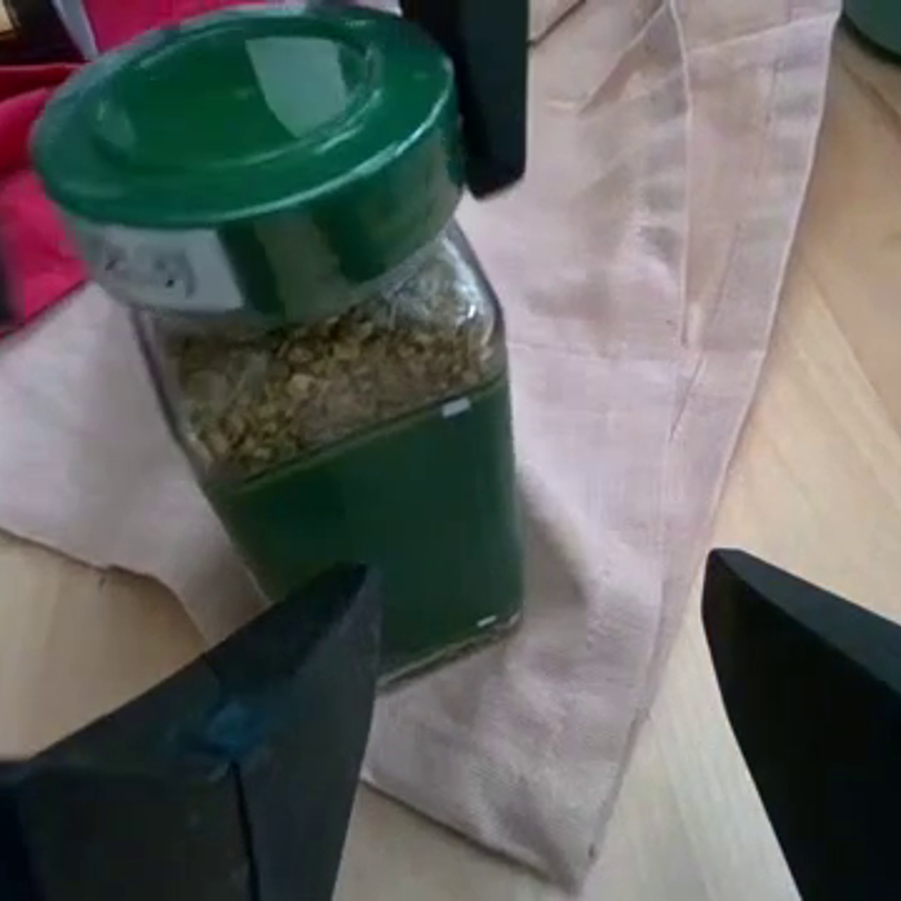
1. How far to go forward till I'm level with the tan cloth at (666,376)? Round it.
9 centimetres.
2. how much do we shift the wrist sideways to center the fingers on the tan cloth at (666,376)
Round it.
4 centimetres right.
